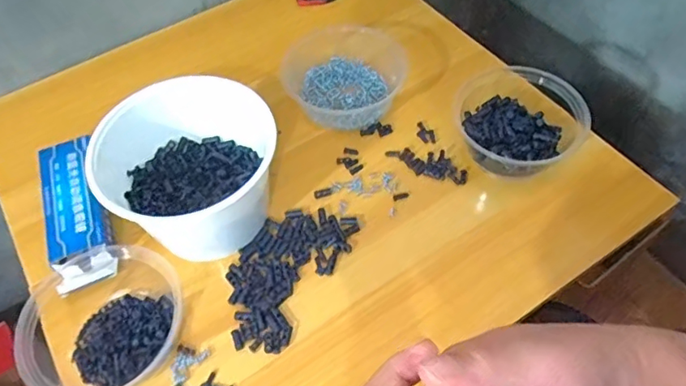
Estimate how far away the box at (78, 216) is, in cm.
55.6
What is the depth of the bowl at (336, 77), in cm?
63.3
